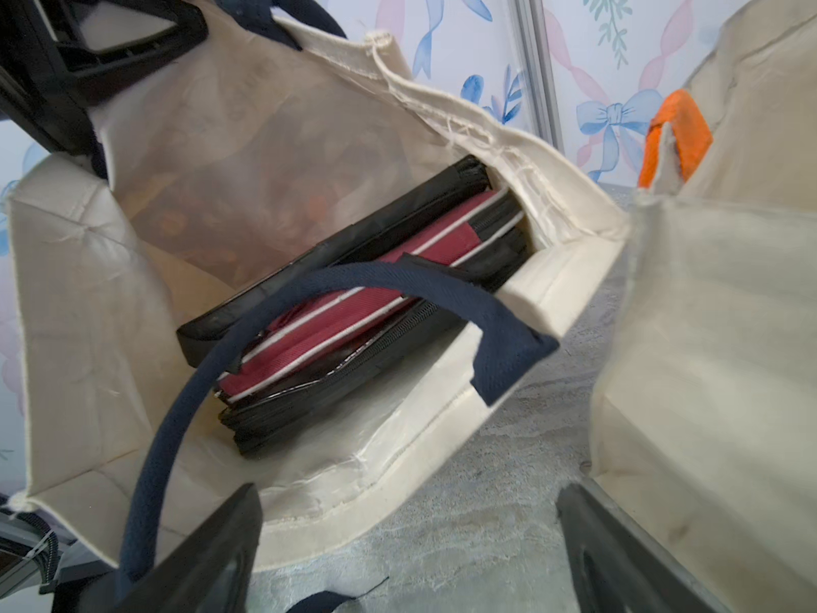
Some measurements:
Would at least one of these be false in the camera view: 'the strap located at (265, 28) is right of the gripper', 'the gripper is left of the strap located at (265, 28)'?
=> Yes
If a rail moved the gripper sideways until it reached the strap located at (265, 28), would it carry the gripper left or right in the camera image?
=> Left
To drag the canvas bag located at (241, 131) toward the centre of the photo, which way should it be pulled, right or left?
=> Right
